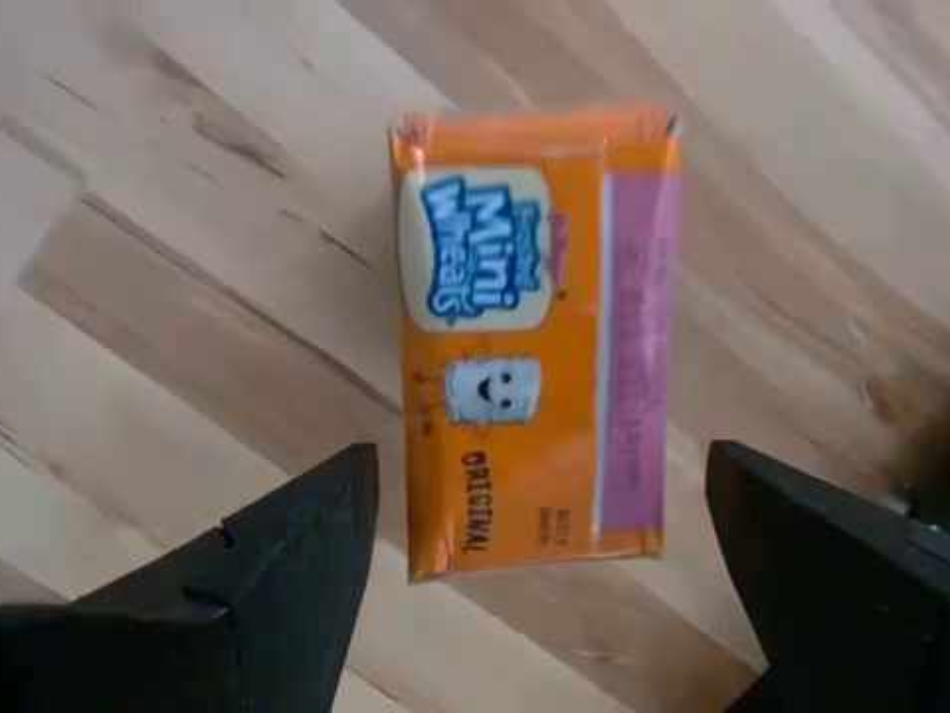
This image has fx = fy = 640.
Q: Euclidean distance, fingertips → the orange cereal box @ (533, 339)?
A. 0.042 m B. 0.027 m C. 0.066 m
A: B
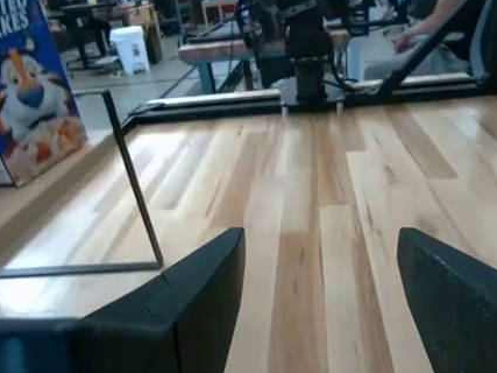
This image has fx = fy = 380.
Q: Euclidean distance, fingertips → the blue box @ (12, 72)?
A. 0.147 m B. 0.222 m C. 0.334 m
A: B
